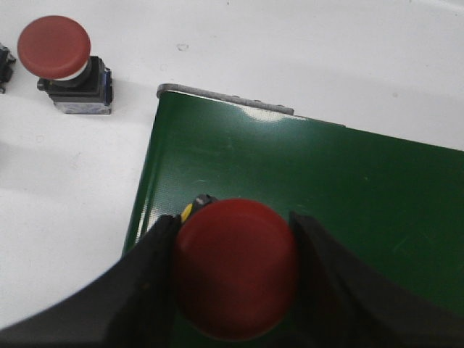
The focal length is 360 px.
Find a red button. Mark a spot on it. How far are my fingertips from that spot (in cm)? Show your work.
Where the fingertips would meet: pixel (231, 260), depth: about 11.6 cm
Red button: pixel (54, 45), depth: about 19.8 cm
Forward = object depth - fingertip depth = 19.8 - 11.6 = 8.2 cm
Right of the fingertips: about -9.7 cm
Down from the fingertips: about -9.5 cm
Total distance = sqrt(forward^2 + right^2 + down^2) = sqrt(8.2^2 + (-9.7)^2 + (-9.5)^2) = 15.9 cm
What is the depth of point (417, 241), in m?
0.203
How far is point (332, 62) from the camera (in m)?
0.304
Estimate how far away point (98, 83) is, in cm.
23.5
